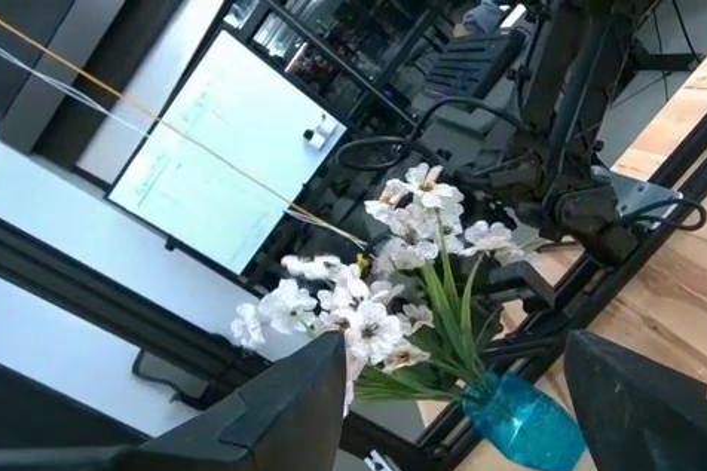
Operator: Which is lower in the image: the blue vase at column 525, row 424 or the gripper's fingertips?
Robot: the blue vase at column 525, row 424
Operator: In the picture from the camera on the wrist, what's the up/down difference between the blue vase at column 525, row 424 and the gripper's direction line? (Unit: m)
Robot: 0.225 meters down
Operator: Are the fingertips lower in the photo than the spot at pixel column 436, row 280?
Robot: yes
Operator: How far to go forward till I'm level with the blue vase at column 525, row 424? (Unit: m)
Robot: 0.258 meters
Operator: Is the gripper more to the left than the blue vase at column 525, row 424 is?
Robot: yes
